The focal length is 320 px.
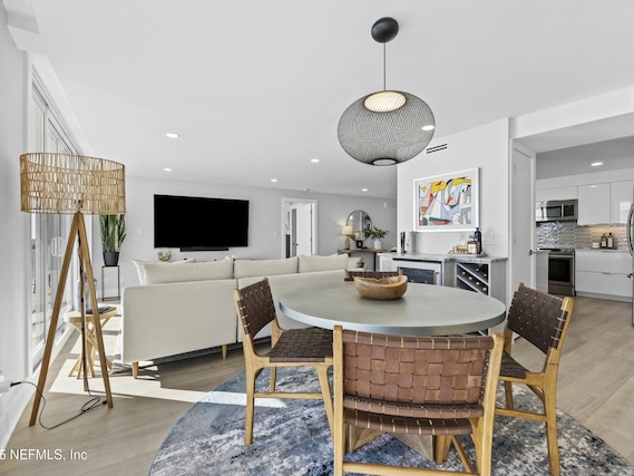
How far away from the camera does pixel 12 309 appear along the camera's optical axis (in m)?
1.89

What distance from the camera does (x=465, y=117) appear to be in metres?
3.28

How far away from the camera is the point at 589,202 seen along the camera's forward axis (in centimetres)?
552

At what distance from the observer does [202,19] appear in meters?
1.81

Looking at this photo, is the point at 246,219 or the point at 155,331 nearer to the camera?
the point at 155,331

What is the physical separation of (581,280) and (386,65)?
5.66 metres

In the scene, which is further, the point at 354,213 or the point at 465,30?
the point at 354,213

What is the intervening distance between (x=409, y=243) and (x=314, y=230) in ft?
13.4

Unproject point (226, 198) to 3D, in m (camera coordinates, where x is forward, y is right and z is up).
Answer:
(7.19, -2.00, 0.87)

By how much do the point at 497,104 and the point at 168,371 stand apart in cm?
367

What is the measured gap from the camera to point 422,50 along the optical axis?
6.79 feet

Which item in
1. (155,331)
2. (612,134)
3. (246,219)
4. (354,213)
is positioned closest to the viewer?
(155,331)

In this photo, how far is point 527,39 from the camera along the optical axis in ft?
6.45

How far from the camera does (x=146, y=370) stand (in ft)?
8.48

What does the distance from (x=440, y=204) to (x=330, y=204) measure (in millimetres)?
4725

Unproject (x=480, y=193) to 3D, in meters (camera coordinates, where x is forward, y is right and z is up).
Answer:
(3.53, 1.81, 0.49)

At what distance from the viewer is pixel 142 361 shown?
264 centimetres

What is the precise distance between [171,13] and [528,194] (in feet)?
12.3

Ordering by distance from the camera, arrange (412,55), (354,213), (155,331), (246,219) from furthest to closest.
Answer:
(354,213), (246,219), (155,331), (412,55)

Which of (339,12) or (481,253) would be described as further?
(481,253)

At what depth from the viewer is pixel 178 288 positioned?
8.52ft

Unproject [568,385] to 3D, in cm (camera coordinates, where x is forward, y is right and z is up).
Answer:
(224, 178, -104)

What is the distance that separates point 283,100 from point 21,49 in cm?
177
